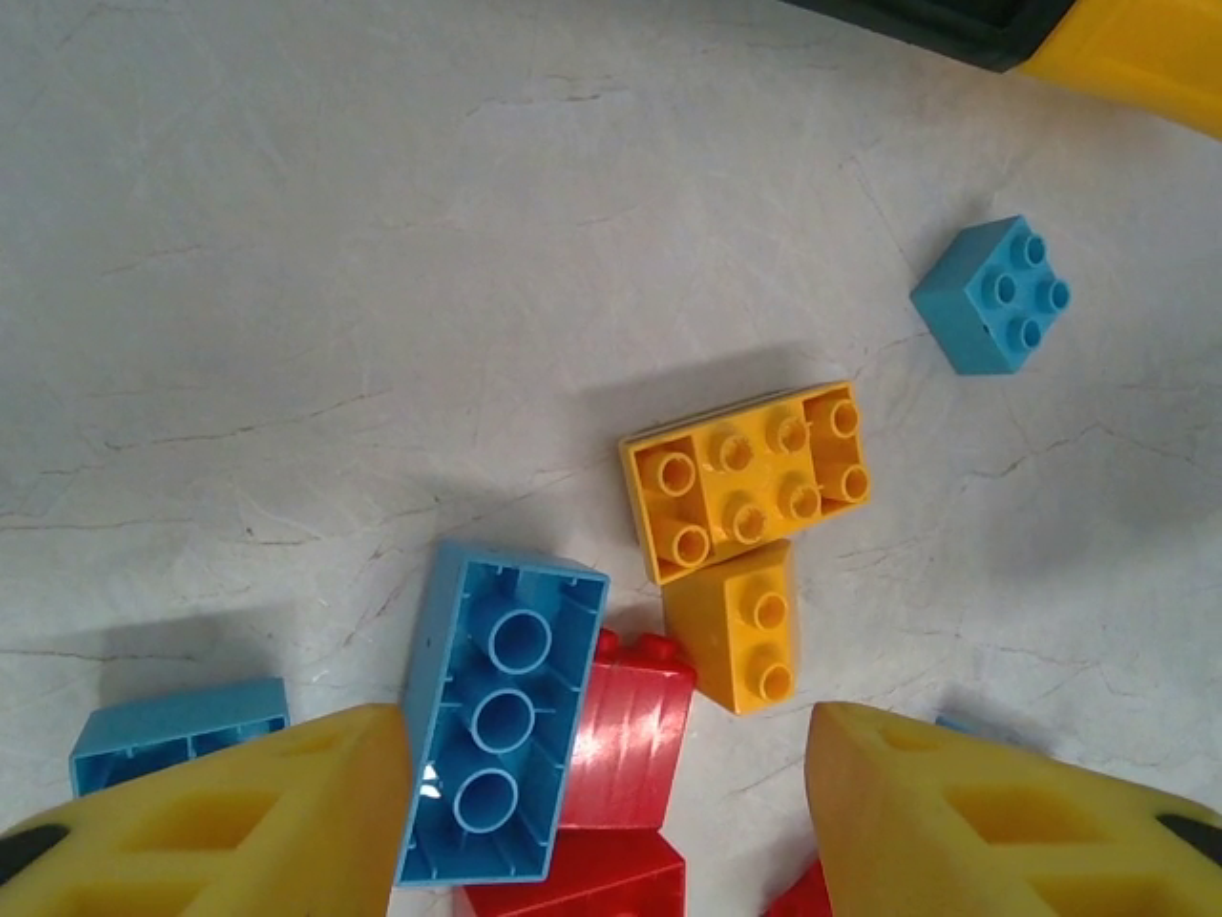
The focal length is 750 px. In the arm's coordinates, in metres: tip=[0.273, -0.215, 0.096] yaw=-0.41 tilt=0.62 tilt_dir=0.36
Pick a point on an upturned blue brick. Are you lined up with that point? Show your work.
Upturned blue brick: pixel (497, 705)
Going straight down, the gripper lands at: (466, 636)
Error right in the image ≈ 0.007 m
Error up in the image ≈ -0.017 m
Image right, in the arm's axes = (cos(yaw), sin(yaw)) = (cos(-0.41), sin(-0.41)) = (0.917, -0.399)
Image up, in the arm's axes = (-sin(yaw), cos(yaw)) = (0.399, 0.917)
Move = error right * image right + error up * image up = 0.007 * (0.917, -0.399) + (-0.017) * (0.399, 0.917) = (0.000, -0.018) m
Target = tip + move = (0.273, -0.215) + (0.000, -0.018) = (0.273, -0.233) m
Length of the move = sqrt(0.000^2 + (-0.018)^2) = 0.018 m
Lined up (within 0.02 m)? 0.018 < 0.02, so yes
